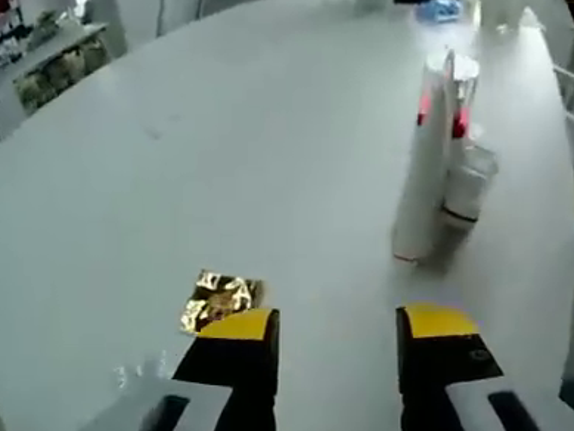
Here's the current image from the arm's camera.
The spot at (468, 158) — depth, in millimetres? The depth is 172 mm.
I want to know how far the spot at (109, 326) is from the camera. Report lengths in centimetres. Depth: 25.3 cm.
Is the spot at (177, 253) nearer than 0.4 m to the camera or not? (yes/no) Yes
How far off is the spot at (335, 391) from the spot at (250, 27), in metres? approx 0.907 m
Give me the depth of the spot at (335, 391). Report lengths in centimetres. Maybe 20.2 cm.
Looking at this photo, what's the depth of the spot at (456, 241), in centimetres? Approximately 20.7 cm.
